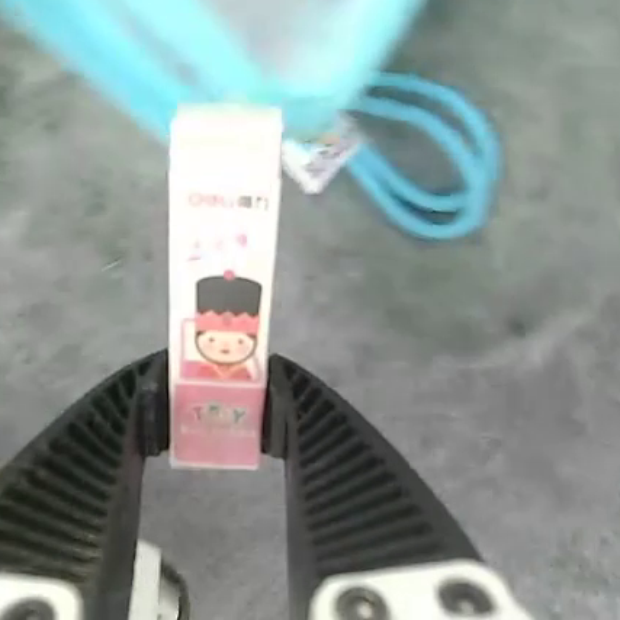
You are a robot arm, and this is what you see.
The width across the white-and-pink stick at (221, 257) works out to 2 cm.
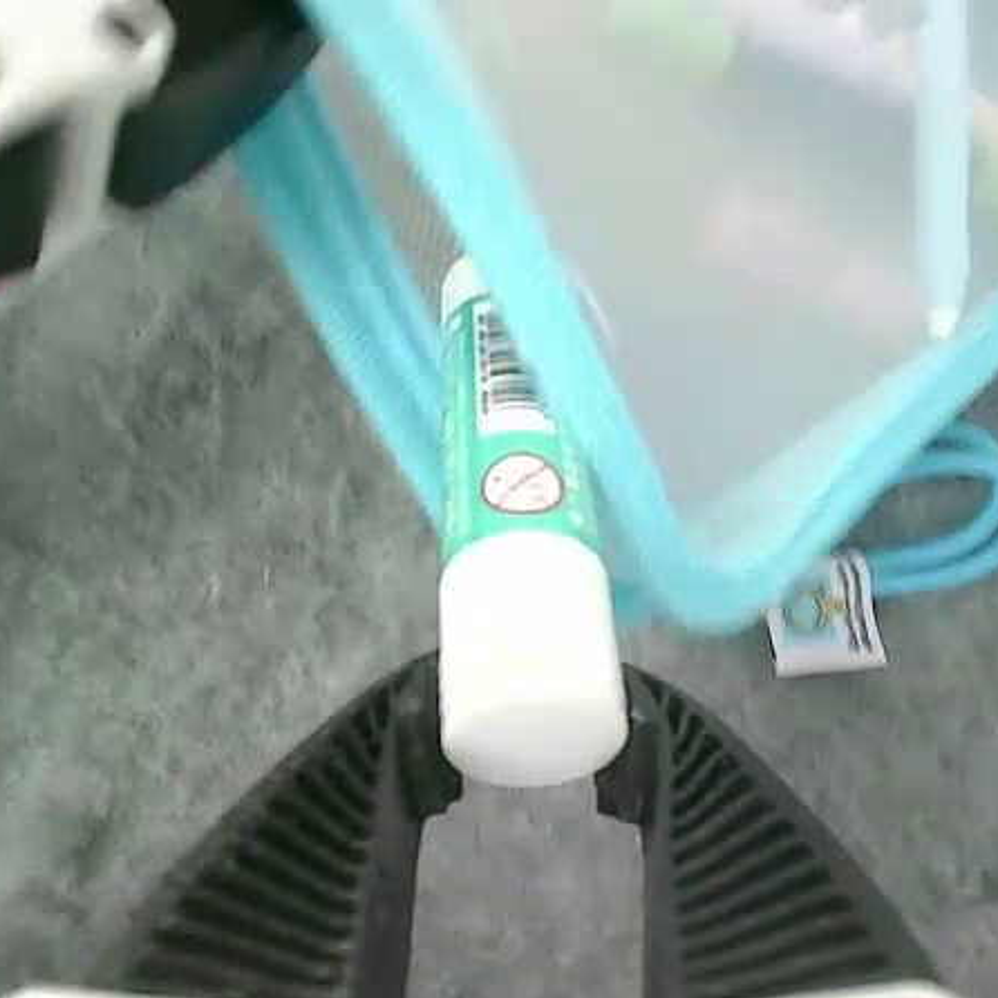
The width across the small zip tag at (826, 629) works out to 3 cm.
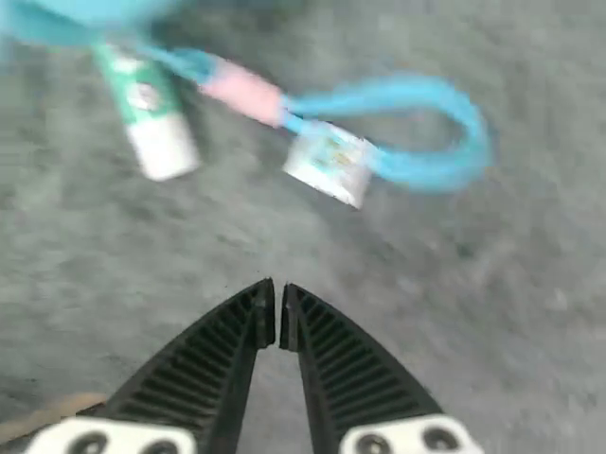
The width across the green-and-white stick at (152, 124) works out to 2 cm.
